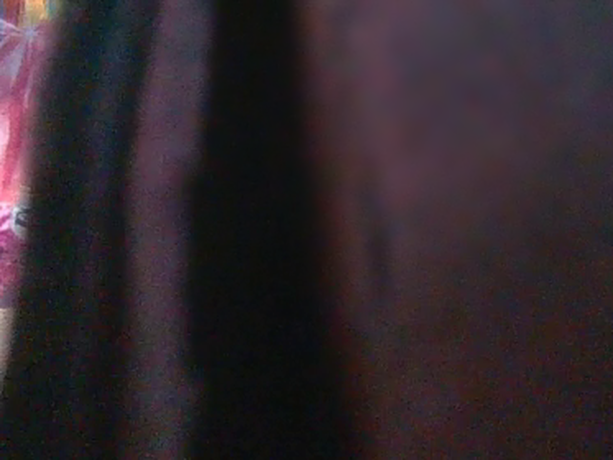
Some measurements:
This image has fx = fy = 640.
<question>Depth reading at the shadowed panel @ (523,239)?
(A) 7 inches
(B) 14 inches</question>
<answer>(A)</answer>
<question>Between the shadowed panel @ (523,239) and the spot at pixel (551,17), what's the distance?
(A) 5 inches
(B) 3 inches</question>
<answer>(B)</answer>
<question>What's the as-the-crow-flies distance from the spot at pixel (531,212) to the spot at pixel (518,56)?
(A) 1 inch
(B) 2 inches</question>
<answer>(B)</answer>
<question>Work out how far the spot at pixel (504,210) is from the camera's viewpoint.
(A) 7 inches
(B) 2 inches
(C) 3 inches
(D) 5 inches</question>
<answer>(A)</answer>
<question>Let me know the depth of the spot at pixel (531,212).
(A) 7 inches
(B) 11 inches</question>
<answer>(A)</answer>
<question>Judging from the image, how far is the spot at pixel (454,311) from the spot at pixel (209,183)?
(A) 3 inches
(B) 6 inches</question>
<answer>(A)</answer>
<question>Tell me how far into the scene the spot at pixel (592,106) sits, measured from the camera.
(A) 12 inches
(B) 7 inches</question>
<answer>(B)</answer>
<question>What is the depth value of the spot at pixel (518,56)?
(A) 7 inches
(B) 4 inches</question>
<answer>(A)</answer>
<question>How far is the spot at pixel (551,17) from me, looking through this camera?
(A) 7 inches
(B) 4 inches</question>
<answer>(A)</answer>
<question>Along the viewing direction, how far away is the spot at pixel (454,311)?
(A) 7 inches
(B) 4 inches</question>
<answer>(A)</answer>
